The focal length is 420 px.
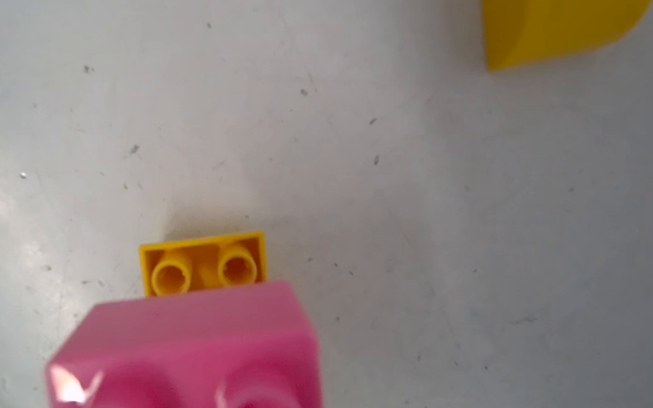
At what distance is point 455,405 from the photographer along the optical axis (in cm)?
14.4

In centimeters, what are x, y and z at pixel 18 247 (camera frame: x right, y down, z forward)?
(-8.8, 1.2, 10.4)

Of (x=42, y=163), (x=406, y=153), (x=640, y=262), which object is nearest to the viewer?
(x=42, y=163)

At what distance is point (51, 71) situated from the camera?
0.334ft

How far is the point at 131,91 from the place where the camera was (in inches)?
4.25

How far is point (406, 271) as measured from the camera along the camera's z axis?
13.4 centimetres

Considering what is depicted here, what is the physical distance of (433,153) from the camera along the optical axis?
13.2cm

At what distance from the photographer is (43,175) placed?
104mm

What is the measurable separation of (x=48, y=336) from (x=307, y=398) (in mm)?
96

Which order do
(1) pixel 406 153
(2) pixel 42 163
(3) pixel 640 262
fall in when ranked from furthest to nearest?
(3) pixel 640 262 > (1) pixel 406 153 > (2) pixel 42 163

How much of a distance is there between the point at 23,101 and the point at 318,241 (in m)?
0.091

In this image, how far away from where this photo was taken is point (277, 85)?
11.8 cm

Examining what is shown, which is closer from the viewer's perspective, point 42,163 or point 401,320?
point 42,163

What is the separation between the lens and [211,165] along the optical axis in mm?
116

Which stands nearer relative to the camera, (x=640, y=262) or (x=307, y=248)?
(x=307, y=248)

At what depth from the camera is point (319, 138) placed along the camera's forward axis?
0.123 m

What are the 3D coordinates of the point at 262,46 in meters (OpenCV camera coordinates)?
(-0.018, -0.040, 0.116)

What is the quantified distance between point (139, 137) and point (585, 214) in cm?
13.1

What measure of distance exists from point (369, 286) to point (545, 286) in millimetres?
53

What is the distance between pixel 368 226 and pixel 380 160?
0.018 m

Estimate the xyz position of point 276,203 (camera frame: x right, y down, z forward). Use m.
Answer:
(-0.015, 0.000, 0.122)

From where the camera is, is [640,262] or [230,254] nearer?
[230,254]

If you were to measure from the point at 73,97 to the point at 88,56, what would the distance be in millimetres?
11
